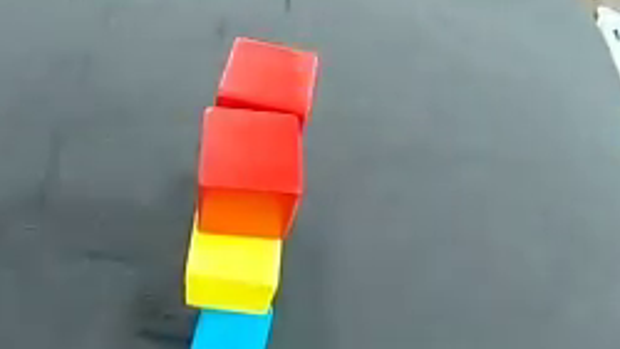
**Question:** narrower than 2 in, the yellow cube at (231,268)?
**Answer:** Yes.

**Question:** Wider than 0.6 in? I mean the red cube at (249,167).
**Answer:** Yes.

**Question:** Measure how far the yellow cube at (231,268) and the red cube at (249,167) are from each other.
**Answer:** 1.4 in.

